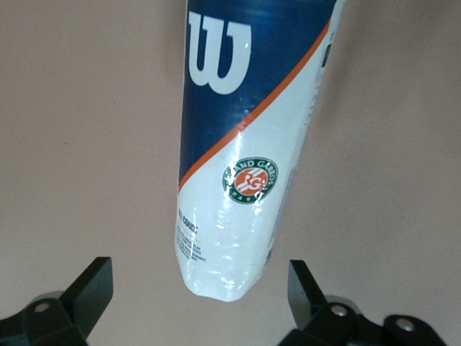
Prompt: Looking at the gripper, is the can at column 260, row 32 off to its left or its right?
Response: Right for the can at column 260, row 32.

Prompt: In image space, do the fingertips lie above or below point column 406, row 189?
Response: In the picture, the fingertips are below point column 406, row 189.

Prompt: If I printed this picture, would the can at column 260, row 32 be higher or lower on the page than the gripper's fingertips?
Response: In the picture, the can at column 260, row 32 appears higher than the gripper's fingertips.

